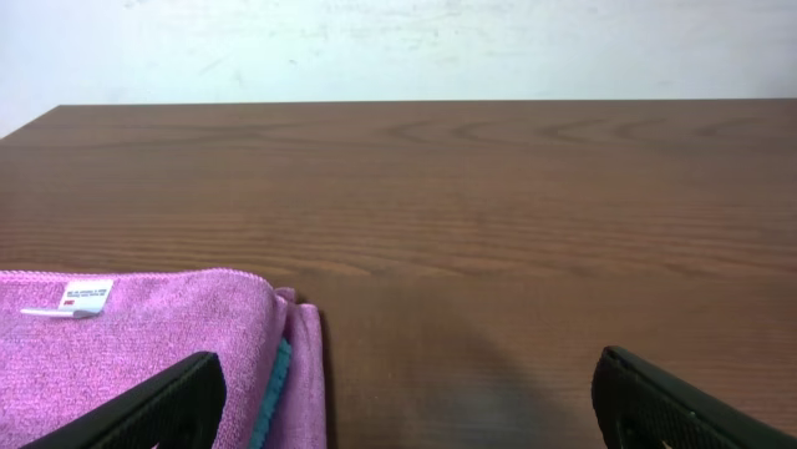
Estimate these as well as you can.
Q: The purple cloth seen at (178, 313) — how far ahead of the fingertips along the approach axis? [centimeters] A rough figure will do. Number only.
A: 8
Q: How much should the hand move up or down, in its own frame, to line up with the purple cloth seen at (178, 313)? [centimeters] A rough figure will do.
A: 5 down
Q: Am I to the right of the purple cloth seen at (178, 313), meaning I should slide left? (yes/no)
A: yes
